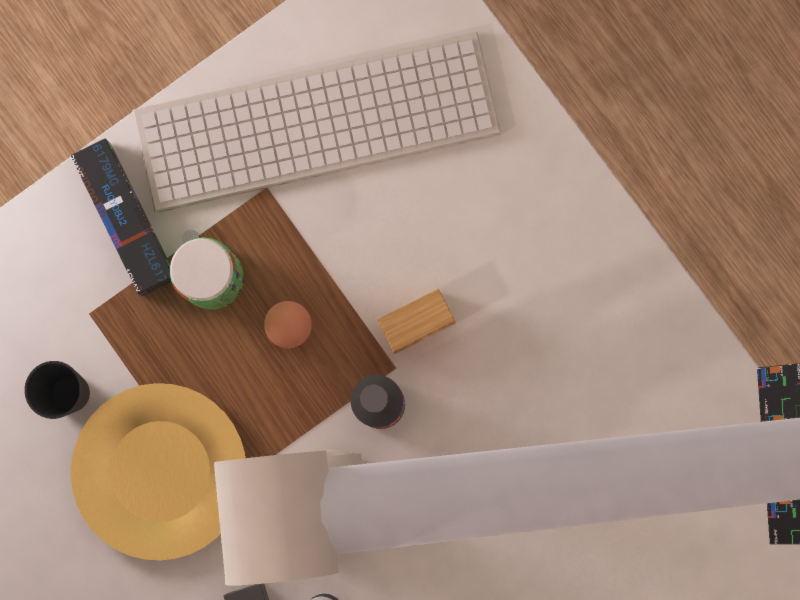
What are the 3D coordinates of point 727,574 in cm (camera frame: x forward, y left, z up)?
(240.4, -39.3, -33.0)

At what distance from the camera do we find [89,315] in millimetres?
2448

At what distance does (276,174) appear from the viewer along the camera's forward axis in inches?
96.04

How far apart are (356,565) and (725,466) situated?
0.768m

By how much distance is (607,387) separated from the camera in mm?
2426

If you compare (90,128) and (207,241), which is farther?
(90,128)

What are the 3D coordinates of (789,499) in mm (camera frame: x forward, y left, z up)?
(1794, -349, -179)

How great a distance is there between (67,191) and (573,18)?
46.91 inches

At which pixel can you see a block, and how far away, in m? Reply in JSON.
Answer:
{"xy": [416, 321], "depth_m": 2.390}

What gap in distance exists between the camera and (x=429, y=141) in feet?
8.004

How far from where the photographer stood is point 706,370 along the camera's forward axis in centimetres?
242.5

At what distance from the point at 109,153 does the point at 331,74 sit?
28.6 centimetres

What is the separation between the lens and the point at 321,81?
244.7 centimetres

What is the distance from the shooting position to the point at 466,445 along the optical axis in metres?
2.424

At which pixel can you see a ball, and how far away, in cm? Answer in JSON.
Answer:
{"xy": [287, 324], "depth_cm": 238.3}

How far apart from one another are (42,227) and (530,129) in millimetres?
611

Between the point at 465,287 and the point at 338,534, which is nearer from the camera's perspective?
the point at 338,534

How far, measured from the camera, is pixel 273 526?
5.327 feet

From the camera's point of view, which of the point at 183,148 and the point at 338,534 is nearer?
the point at 338,534
